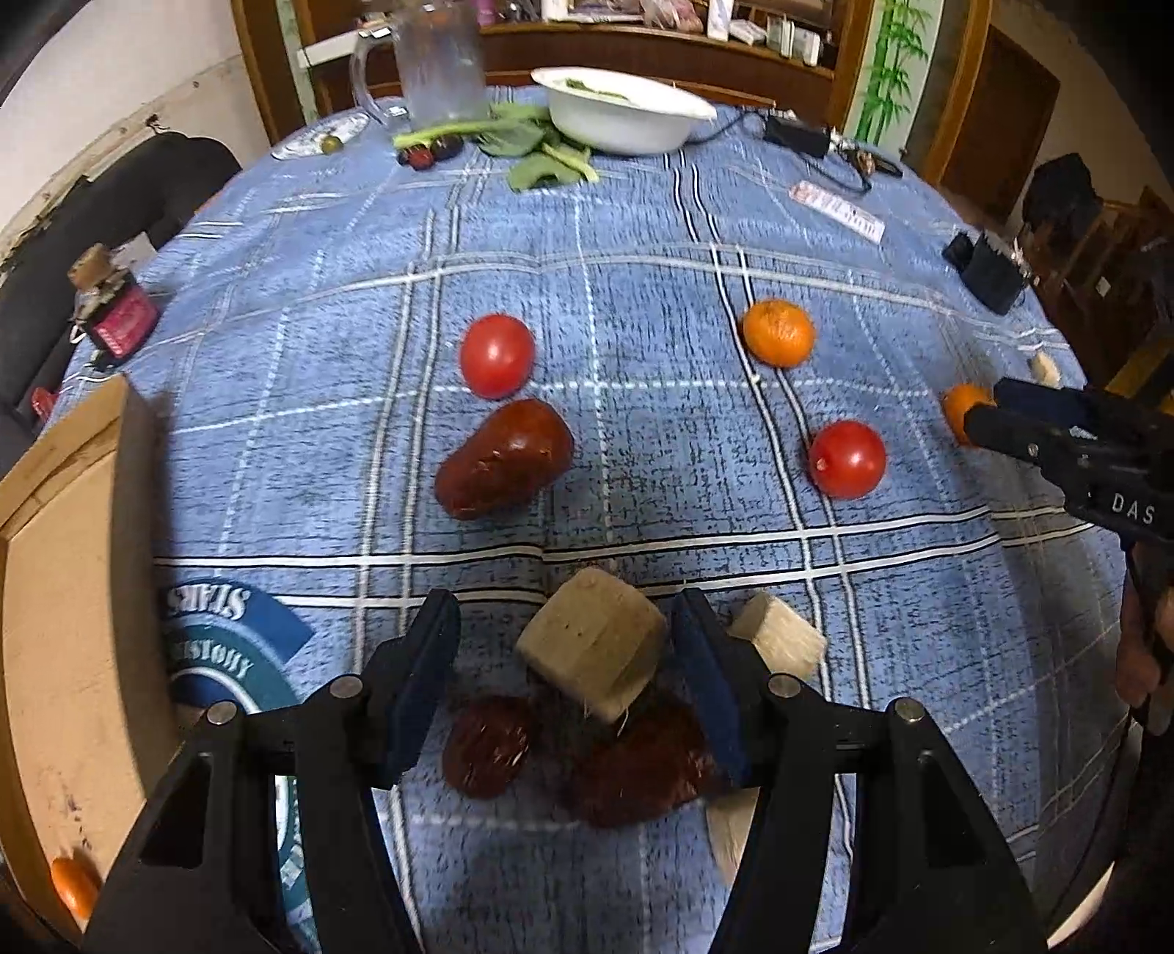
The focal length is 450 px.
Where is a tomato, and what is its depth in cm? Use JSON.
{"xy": [497, 355], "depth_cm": 15.8}
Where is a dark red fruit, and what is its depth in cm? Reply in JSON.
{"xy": [502, 459], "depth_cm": 13.3}
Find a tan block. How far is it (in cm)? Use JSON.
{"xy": [595, 641], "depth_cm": 10.3}
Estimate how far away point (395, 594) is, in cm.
13.5
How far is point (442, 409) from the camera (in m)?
0.169
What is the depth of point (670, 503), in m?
0.151
